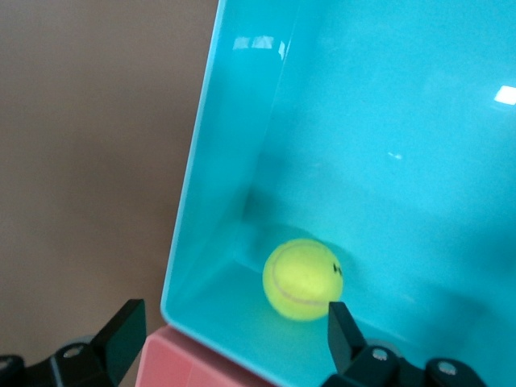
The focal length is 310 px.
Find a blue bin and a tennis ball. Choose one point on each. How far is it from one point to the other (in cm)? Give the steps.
Blue bin: at (355, 124), depth ≈ 23.9 cm
Tennis ball: at (303, 280), depth ≈ 22.4 cm
Difference in the image plane ≈ 12.3 cm
Depth difference = 23.9 - 22.4 = 1.5 cm
Distance = √(difference in the image plane² + depth difference²) = √(12.3² + 1.5²) = 12.4 cm
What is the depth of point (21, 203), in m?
0.421
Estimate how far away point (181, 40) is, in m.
0.280
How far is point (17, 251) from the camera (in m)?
0.449
